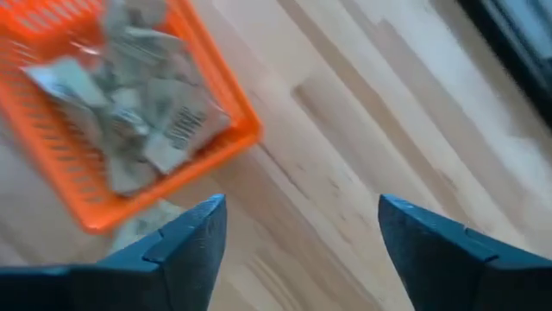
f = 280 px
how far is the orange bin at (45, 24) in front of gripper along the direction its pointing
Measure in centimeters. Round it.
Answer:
11 cm
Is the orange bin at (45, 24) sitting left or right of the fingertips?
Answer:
left
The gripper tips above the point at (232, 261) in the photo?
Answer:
yes
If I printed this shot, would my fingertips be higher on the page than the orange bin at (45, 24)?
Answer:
no
